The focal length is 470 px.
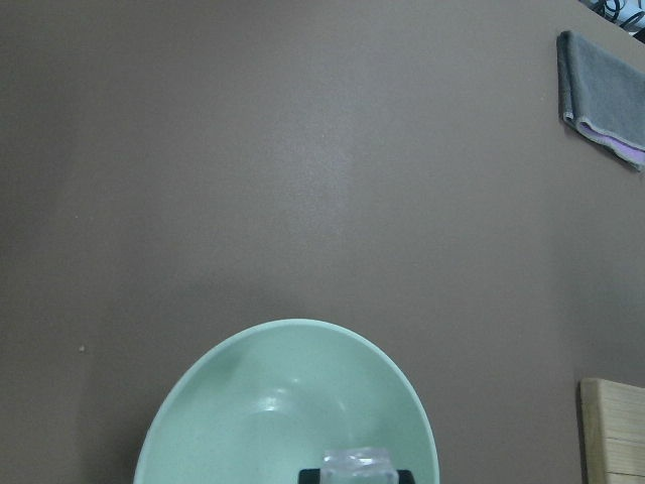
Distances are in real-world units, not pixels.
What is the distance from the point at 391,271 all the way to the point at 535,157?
199mm

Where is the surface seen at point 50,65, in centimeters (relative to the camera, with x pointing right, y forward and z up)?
(-15.1, 25.9, 10.0)

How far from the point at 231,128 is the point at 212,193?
0.047 meters

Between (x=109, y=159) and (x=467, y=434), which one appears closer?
(x=109, y=159)

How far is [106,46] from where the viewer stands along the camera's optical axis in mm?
276

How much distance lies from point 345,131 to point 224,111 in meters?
0.086

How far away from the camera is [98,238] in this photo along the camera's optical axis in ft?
0.797

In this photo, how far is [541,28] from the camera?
0.485 m

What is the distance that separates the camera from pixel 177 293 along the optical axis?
252 millimetres

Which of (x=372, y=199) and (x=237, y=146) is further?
(x=372, y=199)

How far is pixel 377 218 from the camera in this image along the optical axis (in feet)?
1.059

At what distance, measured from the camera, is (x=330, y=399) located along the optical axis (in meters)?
0.249

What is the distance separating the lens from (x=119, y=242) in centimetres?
24.7

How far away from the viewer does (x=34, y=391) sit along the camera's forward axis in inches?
8.35

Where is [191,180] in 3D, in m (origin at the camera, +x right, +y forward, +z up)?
(-0.077, 0.274, 0.037)

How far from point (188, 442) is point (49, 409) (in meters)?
0.065
